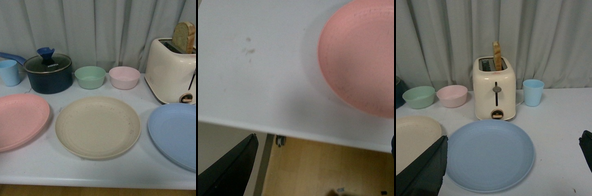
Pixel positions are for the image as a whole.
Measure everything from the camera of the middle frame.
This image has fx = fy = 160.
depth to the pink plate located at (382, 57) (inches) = 11
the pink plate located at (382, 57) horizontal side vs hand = right
